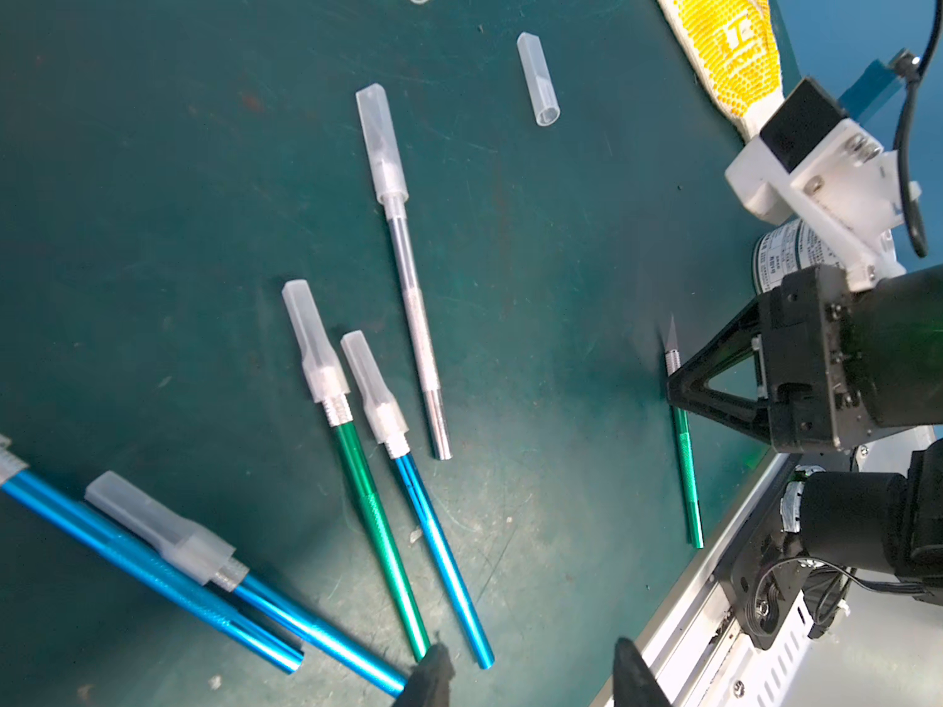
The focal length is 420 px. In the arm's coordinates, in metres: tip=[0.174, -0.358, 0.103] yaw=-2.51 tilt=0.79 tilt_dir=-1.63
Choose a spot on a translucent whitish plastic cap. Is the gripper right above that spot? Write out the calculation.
Translucent whitish plastic cap: at (188, 545)
Going straight down, the gripper lands at: (413, 558)
Gap right in the image: about -0.071 m
Gap up in the image: about 0.013 m
Image right, in the arm's axes = (cos(yaw), sin(yaw)) = (cos(-2.51), sin(-2.51)) = (-0.807, -0.590)
Image up, in the arm's axes = (-sin(yaw), cos(yaw)) = (0.590, -0.807)
Move = gap right * image right + gap up * image up = -0.071 * (-0.807, -0.590) + 0.013 * (0.590, -0.807) = (0.065, 0.031) m
Target = tip + move = (0.174, -0.358) + (0.065, 0.031) = (0.239, -0.327) m
Length of the move = sqrt(0.065^2 + 0.031^2) = 0.072 m
Lined up (within 0.02 m)? 0.072 >= 0.02, so no
